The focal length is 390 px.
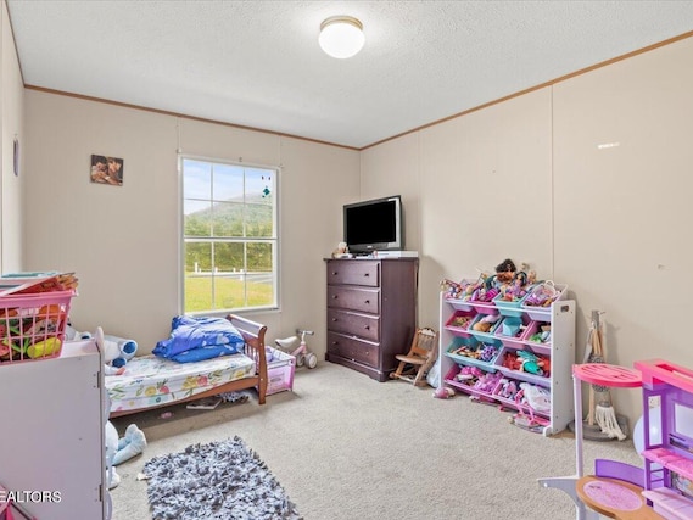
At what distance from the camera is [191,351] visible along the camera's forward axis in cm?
319

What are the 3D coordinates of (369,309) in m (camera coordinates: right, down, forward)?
(0.23, 0.51, 3.96)

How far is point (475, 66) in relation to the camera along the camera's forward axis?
9.04 feet

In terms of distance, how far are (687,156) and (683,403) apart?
1782 mm

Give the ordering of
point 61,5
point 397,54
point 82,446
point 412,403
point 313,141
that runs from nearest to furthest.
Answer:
point 82,446, point 61,5, point 397,54, point 412,403, point 313,141

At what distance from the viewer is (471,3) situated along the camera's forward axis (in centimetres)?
206

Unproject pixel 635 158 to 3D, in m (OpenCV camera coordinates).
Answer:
(1.92, -0.67, 2.63)

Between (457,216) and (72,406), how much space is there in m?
3.32

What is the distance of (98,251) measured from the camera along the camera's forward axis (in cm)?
330

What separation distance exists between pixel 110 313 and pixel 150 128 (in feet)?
5.60

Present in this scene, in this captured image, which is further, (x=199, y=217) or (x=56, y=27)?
(x=199, y=217)

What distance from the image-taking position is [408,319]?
4.09 m

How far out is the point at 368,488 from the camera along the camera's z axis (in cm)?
202

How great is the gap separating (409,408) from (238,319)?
1812 millimetres

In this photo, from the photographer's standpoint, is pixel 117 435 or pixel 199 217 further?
pixel 199 217

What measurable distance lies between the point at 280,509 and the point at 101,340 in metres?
1.13

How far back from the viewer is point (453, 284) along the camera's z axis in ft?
11.7

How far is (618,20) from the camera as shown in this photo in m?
2.22

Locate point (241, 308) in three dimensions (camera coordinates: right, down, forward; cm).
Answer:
(-110, 51, 407)

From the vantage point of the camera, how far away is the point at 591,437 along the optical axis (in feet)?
8.46

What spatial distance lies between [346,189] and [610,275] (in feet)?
9.69

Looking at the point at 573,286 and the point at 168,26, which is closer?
the point at 168,26

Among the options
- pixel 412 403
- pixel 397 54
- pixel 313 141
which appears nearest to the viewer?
pixel 397 54
